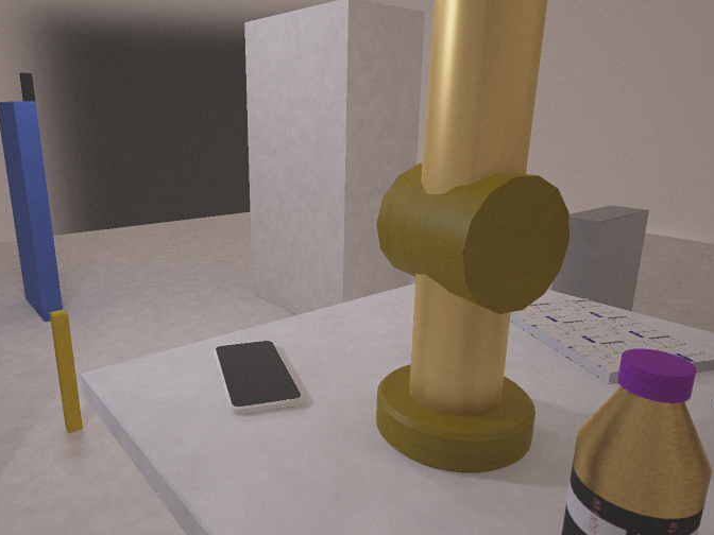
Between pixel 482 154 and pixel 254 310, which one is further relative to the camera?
pixel 254 310

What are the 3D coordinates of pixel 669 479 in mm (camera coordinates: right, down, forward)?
(138, 94, 250)

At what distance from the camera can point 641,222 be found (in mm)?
2523

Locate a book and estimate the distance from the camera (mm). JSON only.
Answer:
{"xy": [599, 337], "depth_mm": 668}

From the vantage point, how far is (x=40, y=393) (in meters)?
1.895

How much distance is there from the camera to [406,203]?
16.88 inches

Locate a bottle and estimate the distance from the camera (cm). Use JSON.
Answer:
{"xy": [641, 455], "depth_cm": 25.5}

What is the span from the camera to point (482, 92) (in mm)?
376

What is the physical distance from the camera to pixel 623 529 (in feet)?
0.856

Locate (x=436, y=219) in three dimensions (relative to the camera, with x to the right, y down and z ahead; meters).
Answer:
(0.057, -0.035, 0.396)

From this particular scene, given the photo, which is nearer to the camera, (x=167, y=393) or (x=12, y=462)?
(x=167, y=393)

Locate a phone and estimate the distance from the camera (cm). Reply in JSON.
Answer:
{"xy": [256, 378], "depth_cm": 54.5}

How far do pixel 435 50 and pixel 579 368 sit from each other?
39.2cm

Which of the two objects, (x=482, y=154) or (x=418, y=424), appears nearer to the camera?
(x=482, y=154)

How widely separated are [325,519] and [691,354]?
475mm

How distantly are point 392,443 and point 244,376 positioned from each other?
178 mm

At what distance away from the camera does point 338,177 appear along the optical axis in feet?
7.618

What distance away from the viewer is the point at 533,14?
1.211ft

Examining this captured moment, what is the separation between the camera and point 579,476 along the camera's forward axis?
278 millimetres

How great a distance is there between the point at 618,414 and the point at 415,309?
0.663ft
